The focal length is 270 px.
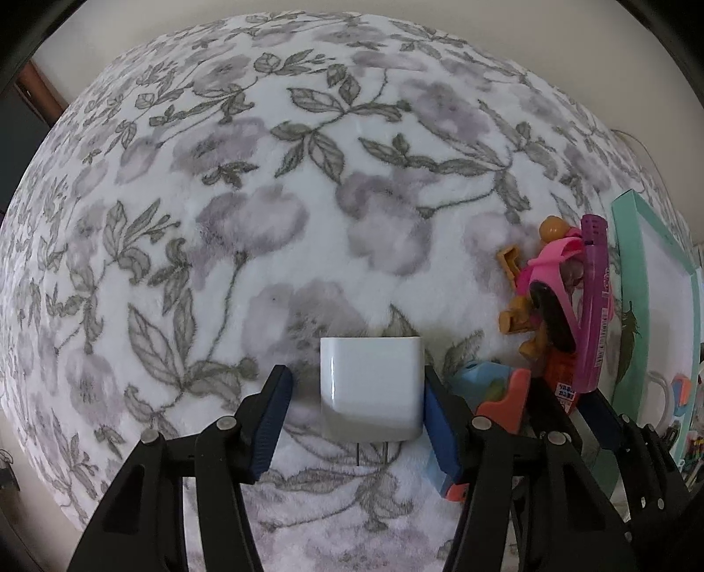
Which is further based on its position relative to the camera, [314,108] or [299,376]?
[314,108]

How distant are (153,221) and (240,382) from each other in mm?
119

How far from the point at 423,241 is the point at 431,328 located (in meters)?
0.046

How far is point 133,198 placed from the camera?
13.9cm

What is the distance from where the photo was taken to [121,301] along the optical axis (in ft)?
0.414

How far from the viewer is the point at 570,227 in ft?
0.365

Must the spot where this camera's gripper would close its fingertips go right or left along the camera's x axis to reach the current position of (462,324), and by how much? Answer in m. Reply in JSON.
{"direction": "right", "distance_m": 0.057}

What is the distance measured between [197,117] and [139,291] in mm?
145

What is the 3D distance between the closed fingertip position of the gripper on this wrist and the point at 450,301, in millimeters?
62

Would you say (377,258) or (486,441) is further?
(377,258)

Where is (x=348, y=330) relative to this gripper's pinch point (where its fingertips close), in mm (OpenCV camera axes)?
(-1, -21, -3)

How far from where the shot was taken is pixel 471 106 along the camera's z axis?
15.8 cm

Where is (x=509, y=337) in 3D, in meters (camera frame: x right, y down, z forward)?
(0.086, 0.019, 0.129)

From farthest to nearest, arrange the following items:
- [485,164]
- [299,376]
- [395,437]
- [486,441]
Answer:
[485,164], [299,376], [395,437], [486,441]

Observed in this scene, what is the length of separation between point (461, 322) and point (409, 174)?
89 millimetres

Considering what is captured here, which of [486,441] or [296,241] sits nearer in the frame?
[486,441]

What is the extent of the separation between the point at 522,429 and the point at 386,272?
120 millimetres

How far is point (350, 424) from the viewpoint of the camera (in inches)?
3.88

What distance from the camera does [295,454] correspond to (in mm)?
116

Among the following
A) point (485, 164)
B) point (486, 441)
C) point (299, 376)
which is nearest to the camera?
point (486, 441)

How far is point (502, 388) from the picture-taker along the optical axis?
4.18 inches

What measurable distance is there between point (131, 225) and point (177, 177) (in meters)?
0.046

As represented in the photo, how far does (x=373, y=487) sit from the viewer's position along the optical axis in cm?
11.3

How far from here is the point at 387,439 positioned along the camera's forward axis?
0.098 metres

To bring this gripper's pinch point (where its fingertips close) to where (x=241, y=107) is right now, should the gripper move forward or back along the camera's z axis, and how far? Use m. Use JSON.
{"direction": "forward", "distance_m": 0.024}

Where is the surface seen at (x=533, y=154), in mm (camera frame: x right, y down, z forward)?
(142, -115, 152)

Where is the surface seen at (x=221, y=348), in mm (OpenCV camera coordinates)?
(-65, 23, 124)
